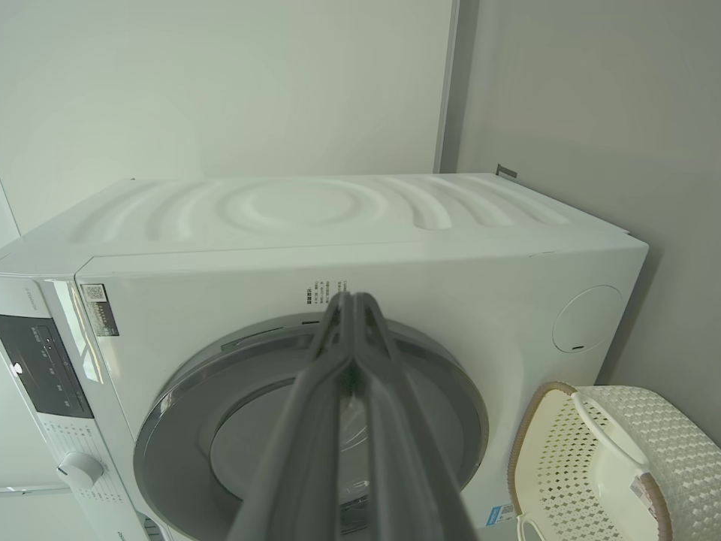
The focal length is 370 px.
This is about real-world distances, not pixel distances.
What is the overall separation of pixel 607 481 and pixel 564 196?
17.59 inches

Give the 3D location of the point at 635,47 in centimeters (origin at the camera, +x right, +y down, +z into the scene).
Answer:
(37.5, -30.3, 50.9)

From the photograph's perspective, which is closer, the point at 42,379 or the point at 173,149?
the point at 42,379

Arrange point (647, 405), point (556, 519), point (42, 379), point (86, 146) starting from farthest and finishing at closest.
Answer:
point (86, 146), point (556, 519), point (647, 405), point (42, 379)

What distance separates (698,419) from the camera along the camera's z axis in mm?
438

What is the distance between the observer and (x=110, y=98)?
2.388 feet

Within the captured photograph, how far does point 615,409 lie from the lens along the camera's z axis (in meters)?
0.420

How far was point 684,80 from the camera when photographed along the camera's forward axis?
44.8 cm

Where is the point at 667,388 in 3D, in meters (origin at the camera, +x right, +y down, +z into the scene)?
(0.382, 0.147, 0.474)

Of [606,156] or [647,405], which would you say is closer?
[647,405]

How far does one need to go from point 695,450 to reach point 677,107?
0.394m

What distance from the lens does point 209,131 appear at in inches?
31.86

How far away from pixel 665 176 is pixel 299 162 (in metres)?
0.694

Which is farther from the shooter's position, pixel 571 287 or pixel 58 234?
pixel 571 287

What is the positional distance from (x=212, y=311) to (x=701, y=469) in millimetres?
516

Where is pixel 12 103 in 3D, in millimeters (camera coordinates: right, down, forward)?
(-705, -340, 684)

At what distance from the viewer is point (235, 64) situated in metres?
0.769

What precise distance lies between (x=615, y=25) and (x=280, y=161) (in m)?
0.665

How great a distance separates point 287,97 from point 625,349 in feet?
2.603

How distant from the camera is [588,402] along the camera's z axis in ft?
1.420

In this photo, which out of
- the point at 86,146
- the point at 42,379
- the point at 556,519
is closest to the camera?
the point at 42,379

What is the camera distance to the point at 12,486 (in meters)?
1.043

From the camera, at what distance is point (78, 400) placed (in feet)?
1.250
